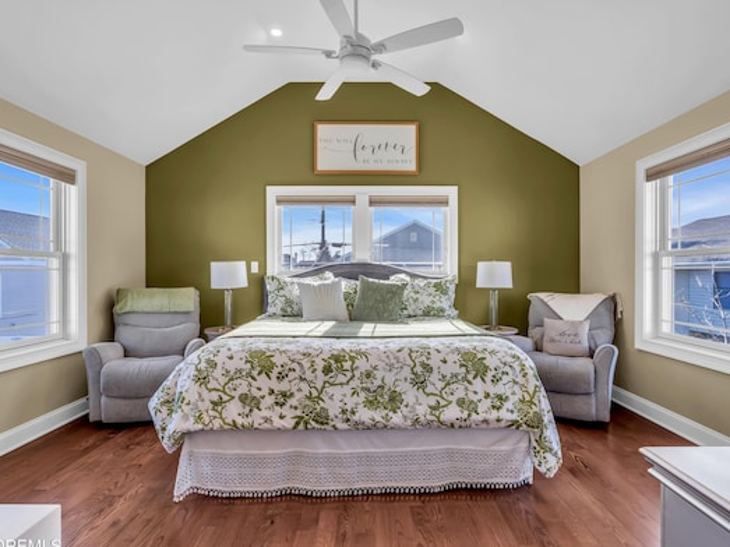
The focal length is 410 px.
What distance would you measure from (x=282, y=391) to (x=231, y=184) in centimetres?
293

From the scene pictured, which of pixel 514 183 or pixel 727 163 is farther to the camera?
pixel 514 183

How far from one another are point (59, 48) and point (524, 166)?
407 centimetres

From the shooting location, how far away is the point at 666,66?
2.75 m

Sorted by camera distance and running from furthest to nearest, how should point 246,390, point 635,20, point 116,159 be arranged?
point 116,159, point 635,20, point 246,390

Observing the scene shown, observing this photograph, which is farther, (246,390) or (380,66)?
(380,66)

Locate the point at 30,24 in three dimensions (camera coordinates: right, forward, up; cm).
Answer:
(-197, 246, 146)

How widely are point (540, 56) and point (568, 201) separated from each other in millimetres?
1724

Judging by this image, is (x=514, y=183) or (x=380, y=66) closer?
(x=380, y=66)

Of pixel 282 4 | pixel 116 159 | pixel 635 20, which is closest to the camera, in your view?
pixel 635 20

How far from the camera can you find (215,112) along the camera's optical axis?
165 inches

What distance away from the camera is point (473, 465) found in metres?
2.20

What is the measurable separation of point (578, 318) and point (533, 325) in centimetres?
43

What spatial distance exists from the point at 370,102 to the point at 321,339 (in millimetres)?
2979

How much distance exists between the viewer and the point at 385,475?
219 cm

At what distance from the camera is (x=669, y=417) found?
309 centimetres

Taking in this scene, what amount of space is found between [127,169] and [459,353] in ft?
12.2

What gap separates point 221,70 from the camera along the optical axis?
3.63m

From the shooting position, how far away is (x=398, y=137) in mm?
4404

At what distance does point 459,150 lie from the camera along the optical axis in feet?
14.5

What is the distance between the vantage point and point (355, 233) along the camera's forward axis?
14.6 ft

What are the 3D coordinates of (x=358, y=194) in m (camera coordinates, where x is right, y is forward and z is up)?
(-0.07, 4.42, 0.84)

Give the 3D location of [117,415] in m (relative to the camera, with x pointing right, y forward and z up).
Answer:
(-1.86, 3.12, -1.07)
